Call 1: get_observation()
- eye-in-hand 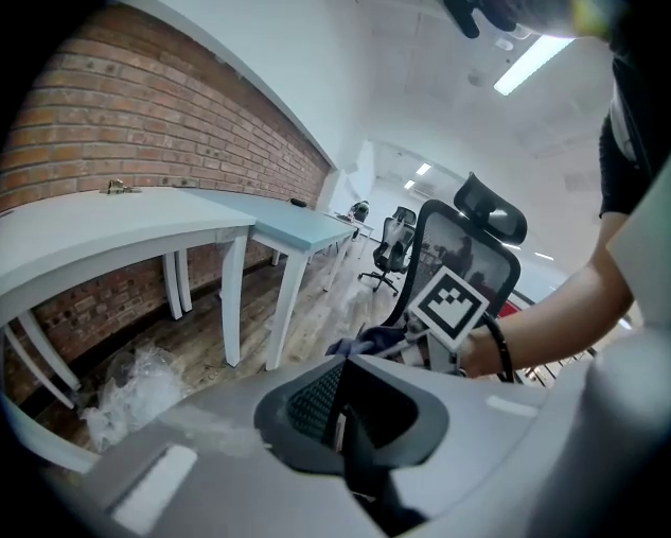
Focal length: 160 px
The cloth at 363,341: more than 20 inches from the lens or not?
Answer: Nope.
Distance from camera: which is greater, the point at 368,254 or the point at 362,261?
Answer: The point at 368,254.
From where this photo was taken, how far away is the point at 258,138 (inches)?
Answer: ~35.4 inches.
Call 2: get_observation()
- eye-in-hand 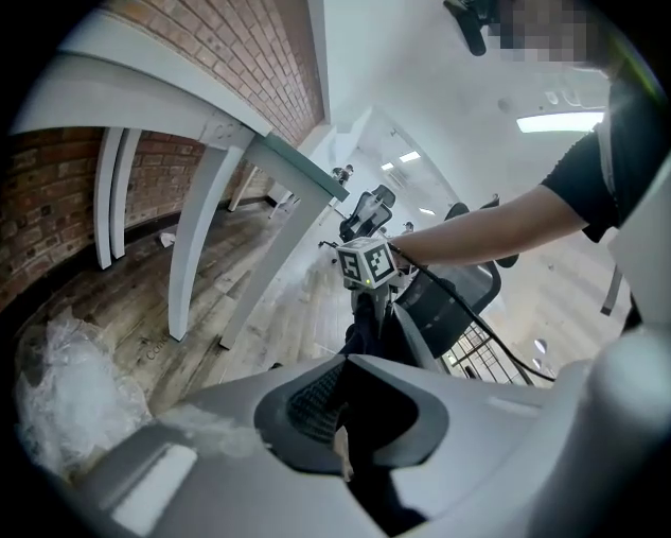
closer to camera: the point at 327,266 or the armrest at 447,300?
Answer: The armrest at 447,300.
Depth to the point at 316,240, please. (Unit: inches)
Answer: ~96.8 inches.
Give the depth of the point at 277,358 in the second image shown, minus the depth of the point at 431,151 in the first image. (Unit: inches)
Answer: -46.9 inches.
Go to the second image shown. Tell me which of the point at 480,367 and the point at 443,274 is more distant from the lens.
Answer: The point at 480,367.
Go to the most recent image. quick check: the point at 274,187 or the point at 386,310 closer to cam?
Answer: The point at 386,310.
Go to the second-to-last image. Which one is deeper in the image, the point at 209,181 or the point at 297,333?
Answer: The point at 297,333.
